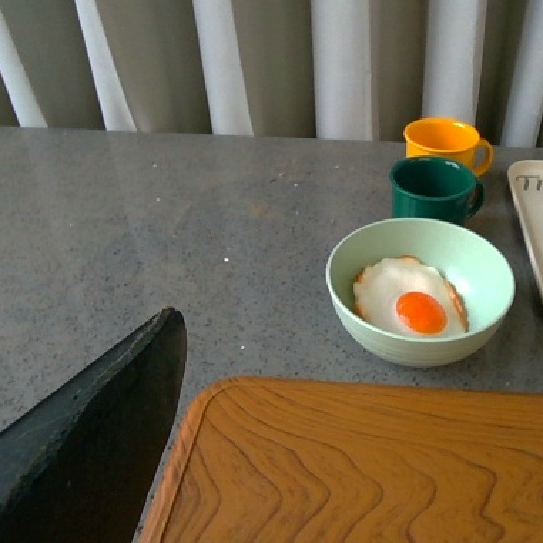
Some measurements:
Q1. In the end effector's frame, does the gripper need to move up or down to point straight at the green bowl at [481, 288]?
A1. down

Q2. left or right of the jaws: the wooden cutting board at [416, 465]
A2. right

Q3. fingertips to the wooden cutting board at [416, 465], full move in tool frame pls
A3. 2.5 cm to the right, then 21.8 cm down, then 12.9 cm forward

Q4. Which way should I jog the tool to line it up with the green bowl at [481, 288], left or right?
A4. right

